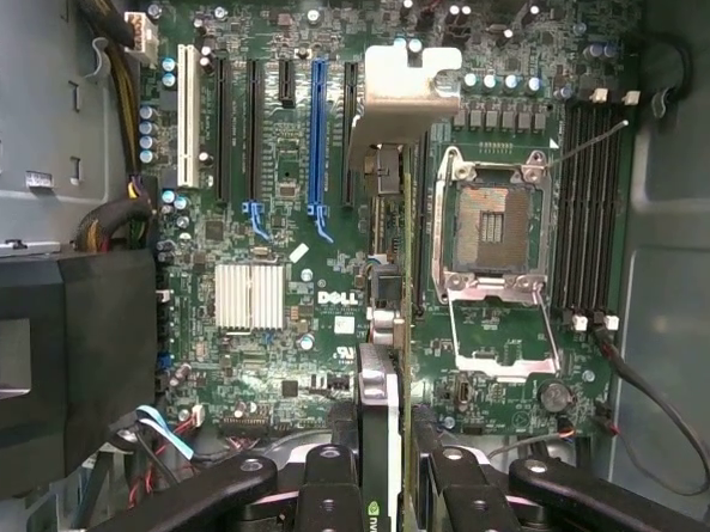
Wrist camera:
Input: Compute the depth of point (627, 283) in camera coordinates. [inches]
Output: 12.2 inches
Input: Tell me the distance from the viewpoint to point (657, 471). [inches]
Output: 10.7 inches
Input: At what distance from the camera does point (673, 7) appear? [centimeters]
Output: 27.8 centimeters
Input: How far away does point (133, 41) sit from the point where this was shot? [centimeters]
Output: 25.9 centimeters
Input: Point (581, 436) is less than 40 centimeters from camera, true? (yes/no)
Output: yes
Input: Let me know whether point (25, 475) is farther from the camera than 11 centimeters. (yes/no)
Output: yes
